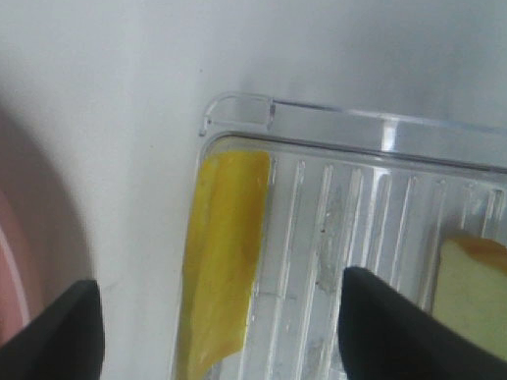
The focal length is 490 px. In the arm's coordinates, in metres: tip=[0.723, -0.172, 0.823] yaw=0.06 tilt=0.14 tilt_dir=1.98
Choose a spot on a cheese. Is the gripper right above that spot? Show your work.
Cheese: at (222, 248)
Where the gripper would land: (216, 223)
Gap right in the image ~ 0.001 m
Gap up in the image ~ -0.010 m
Image right, in the arm's axes = (cos(yaw), sin(yaw)) = (cos(0.06), sin(0.06)) = (0.998, 0.060)
Image up, in the arm's axes = (-sin(yaw), cos(yaw)) = (-0.060, 0.998)
Move = gap right * image right + gap up * image up = 0.001 * (0.998, 0.060) + (-0.010) * (-0.060, 0.998) = (0.002, -0.010) m
New position = tip + move = (0.723, -0.172) + (0.002, -0.010) = (0.725, -0.182) m
Distance to move = sqrt(0.002**2 + (-0.010)**2) = 0.010 m
Lined up (within 0.02 m)? 0.010 < 0.02, so yes
